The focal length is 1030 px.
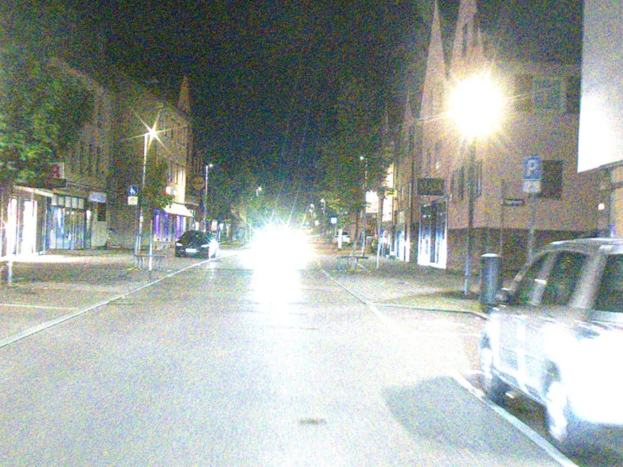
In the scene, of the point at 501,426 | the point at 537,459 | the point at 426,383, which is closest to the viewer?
the point at 537,459

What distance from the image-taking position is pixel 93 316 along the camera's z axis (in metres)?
19.1

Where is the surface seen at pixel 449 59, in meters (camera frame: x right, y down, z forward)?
(6.17, -7.39, 45.92)

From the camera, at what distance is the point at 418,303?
2353cm

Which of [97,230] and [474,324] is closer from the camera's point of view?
[474,324]

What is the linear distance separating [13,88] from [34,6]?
2.75 meters

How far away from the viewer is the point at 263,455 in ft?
23.8

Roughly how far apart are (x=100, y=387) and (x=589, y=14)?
18.8m

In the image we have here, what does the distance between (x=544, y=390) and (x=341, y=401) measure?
7.43 ft

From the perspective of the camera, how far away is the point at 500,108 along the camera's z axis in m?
36.7

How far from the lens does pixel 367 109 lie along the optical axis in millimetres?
41514

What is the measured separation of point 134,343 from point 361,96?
28384 millimetres

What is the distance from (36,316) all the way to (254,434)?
1096 cm

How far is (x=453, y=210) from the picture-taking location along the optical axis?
4359 centimetres

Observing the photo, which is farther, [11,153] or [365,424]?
[11,153]

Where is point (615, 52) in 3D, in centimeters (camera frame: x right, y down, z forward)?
(690, -391, 2343)

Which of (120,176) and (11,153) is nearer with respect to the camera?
(11,153)

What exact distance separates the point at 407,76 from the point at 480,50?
20.4m

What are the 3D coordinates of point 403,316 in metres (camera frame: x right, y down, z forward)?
(1.82, 1.56, 20.34)

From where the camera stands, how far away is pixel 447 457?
7.30 m

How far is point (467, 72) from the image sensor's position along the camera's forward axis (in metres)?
41.2

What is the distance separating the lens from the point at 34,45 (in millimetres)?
24316

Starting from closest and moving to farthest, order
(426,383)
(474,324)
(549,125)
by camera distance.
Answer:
(426,383)
(474,324)
(549,125)
